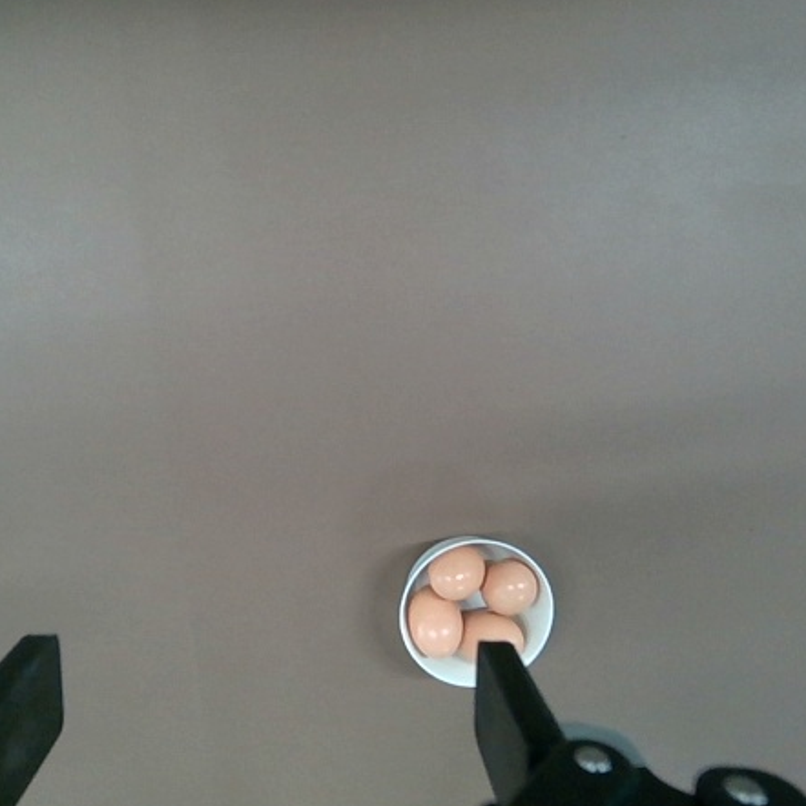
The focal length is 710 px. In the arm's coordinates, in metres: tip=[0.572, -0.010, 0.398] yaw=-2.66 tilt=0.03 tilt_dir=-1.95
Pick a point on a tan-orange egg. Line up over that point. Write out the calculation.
Tan-orange egg: at (482, 624)
Going straight down, the gripper lands at: (292, 425)
Error right in the picture ≈ 0.143 m
Error up in the picture ≈ -0.150 m
Picture right, in the arm's axes = (cos(yaw), sin(yaw)) = (cos(-2.66), sin(-2.66)) = (-0.886, -0.463)
Picture up, in the arm's axes = (-sin(yaw), cos(yaw)) = (0.463, -0.886)
Move = error right × picture right + error up × picture up = 0.143 × (-0.886, -0.463) + (-0.150) × (0.463, -0.886) = (-0.196, 0.067) m
Target = tip + move = (0.572, -0.010) + (-0.196, 0.067) = (0.376, 0.057) m
Length of the move = √((-0.196)² + 0.067²) = 0.207 m
Lined up already (within 0.02 m)? 0.207 ≥ 0.02, so no
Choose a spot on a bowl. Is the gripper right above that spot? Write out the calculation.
Bowl: at (453, 670)
Going straight down, the gripper lands at: (292, 425)
Error right in the picture ≈ 0.122 m
Error up in the picture ≈ -0.188 m
Picture right, in the arm's axes = (cos(yaw), sin(yaw)) = (cos(-2.66), sin(-2.66)) = (-0.886, -0.463)
Picture up, in the arm's axes = (-sin(yaw), cos(yaw)) = (0.463, -0.886)
Move = error right × picture right + error up × picture up = 0.122 × (-0.886, -0.463) + (-0.188) × (0.463, -0.886) = (-0.195, 0.110) m
Target = tip + move = (0.572, -0.010) + (-0.195, 0.110) = (0.377, 0.100) m
Length of the move = √((-0.195)² + 0.110²) = 0.224 m
Lined up (within 0.02 m)? 0.224 ≥ 0.02, so no
